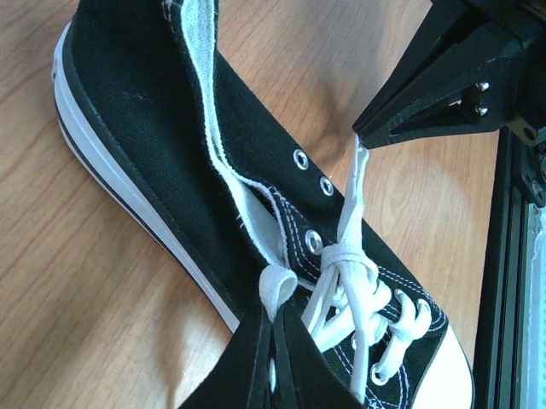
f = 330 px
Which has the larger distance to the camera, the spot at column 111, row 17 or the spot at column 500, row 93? The spot at column 500, row 93 is more distant.
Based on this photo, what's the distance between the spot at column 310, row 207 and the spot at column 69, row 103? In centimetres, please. Around 9.0 cm, point to point.
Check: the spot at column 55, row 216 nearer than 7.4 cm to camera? no
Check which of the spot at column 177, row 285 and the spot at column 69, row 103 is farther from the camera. Farther: the spot at column 177, row 285
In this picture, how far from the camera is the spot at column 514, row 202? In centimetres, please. Maybe 35.4 cm.
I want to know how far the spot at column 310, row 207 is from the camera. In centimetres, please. 13.4 cm, roughly.
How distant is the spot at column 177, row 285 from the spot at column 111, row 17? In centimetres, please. Somewhere around 9.7 cm.
